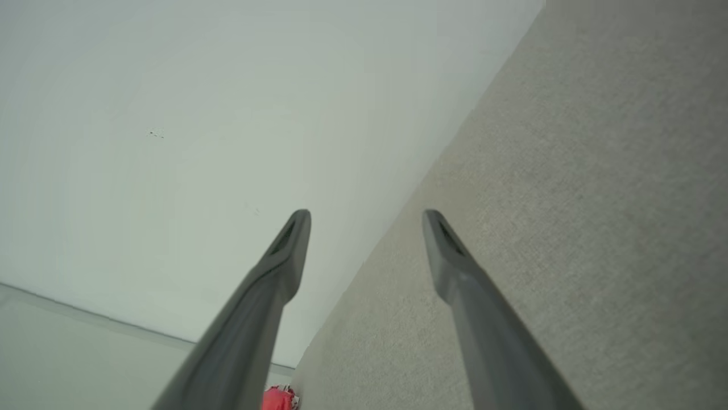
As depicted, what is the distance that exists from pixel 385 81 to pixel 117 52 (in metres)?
0.53

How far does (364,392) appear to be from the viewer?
31.6 centimetres

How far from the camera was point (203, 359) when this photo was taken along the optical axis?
5.5 cm

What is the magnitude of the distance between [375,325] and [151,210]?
0.68 m

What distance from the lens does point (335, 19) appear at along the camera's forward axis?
48.8cm

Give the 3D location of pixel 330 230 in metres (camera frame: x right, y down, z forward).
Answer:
(-0.086, 0.073, 0.719)

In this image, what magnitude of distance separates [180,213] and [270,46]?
0.48 meters

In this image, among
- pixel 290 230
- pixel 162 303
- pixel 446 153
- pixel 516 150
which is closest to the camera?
pixel 290 230

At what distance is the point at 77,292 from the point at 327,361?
977 mm

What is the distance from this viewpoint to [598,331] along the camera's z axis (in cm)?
14.0

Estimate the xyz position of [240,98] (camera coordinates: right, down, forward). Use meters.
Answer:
(-0.251, -0.210, 0.563)

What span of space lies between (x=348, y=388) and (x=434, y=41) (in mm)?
572

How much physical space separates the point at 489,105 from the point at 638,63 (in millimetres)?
168

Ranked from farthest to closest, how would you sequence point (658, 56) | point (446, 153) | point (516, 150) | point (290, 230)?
point (446, 153) → point (516, 150) → point (658, 56) → point (290, 230)

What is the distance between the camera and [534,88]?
10.63 inches

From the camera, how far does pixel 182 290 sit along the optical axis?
33.55 inches

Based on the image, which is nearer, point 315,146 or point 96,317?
point 315,146

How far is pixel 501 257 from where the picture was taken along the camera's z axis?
8.53 inches

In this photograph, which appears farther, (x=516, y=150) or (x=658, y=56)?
(x=516, y=150)

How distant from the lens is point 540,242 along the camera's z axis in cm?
19.1

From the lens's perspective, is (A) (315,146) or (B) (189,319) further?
(B) (189,319)

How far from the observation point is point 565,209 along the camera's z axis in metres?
0.18

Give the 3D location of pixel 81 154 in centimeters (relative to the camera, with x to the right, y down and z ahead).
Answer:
(-66.4, -11.0, 62.4)
